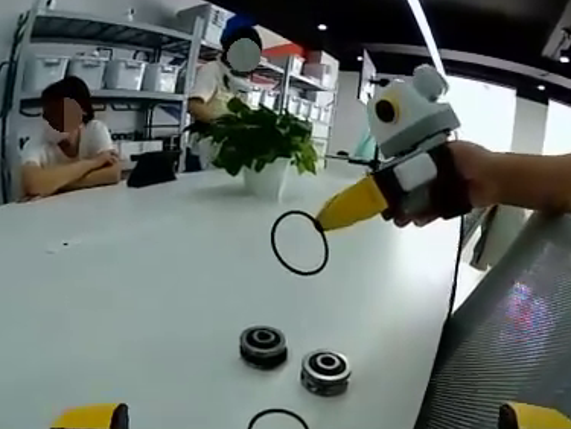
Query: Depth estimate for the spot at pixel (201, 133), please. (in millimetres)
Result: Approximately 1597 mm.
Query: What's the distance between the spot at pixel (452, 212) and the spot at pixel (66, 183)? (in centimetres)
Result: Around 114.1 cm, point to point.
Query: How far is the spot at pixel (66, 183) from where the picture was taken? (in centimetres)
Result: Approximately 93.4 cm.
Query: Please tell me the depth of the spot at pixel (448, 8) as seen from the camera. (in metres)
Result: 3.400 m, roughly.
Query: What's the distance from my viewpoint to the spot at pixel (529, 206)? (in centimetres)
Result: The spot at pixel (529, 206) sits about 27.2 cm away.
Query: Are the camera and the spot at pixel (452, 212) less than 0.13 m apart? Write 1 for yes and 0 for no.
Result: 0
